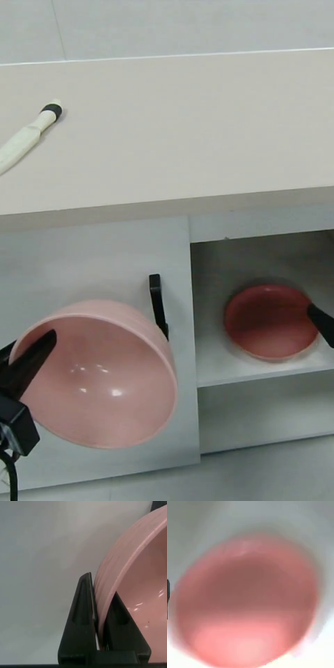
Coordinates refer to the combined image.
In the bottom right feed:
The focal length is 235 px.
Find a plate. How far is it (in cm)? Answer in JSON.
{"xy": [247, 600], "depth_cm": 29.5}
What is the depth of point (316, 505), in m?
0.351
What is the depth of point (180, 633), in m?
0.301
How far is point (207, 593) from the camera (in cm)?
32.4
